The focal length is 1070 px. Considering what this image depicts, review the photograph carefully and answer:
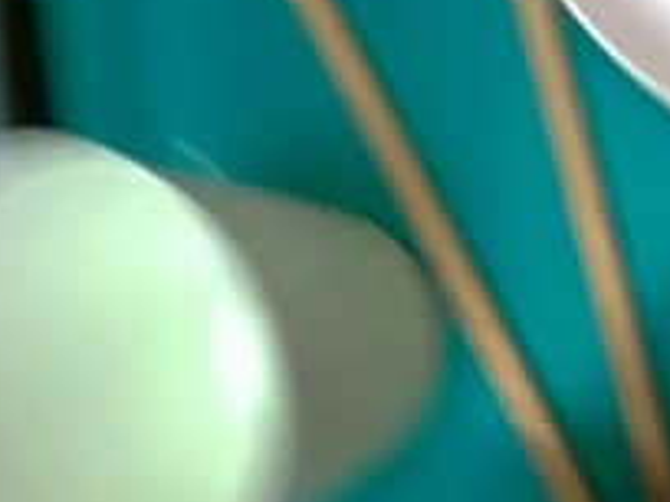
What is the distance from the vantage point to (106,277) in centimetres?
19.4

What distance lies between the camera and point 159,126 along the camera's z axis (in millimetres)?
271

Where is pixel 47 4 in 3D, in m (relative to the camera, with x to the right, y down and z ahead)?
(-0.064, -0.056, 0.268)

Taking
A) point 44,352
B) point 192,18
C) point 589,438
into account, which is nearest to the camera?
point 44,352

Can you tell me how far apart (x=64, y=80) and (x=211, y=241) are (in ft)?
0.387

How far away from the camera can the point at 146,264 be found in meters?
0.194

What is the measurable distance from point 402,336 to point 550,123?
5.4cm

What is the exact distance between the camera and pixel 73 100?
0.267 metres

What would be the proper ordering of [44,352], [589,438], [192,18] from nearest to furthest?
1. [44,352]
2. [589,438]
3. [192,18]

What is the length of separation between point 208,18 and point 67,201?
0.097m

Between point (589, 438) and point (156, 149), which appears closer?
point (589, 438)

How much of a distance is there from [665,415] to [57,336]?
118 mm

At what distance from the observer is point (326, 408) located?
0.188 meters

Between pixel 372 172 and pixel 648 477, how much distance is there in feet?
0.298

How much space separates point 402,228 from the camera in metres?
0.241

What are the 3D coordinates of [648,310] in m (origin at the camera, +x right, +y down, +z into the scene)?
(0.065, 0.012, 0.214)

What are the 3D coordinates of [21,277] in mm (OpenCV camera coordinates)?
(-51, 5, 191)

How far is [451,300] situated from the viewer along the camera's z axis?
0.765ft

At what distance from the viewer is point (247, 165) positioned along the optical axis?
260 mm

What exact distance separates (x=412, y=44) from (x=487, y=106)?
0.073 feet

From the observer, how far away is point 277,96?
0.255 m

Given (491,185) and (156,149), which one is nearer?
(491,185)
